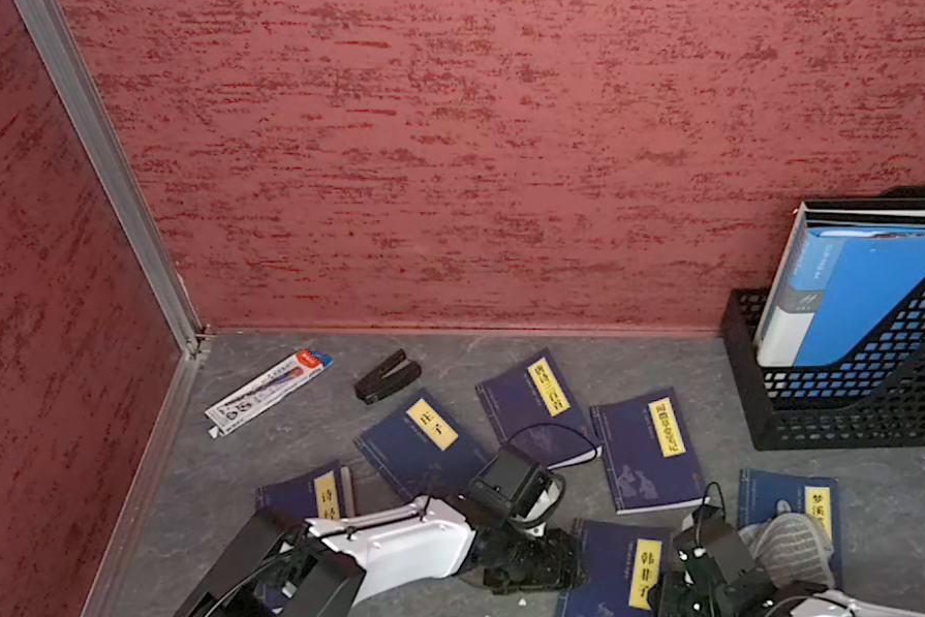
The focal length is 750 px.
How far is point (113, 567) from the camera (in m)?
1.02
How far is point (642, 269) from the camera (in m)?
1.16
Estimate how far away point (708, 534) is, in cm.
73.4
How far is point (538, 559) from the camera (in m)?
0.84
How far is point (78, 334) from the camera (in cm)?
96.0
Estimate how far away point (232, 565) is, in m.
0.53
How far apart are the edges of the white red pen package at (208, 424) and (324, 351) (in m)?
0.21
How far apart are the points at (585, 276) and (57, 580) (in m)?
0.83
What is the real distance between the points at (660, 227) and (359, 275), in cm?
46.9
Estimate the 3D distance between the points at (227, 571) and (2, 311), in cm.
51.7
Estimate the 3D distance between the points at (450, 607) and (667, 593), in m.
0.27
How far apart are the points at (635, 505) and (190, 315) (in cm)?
78.1
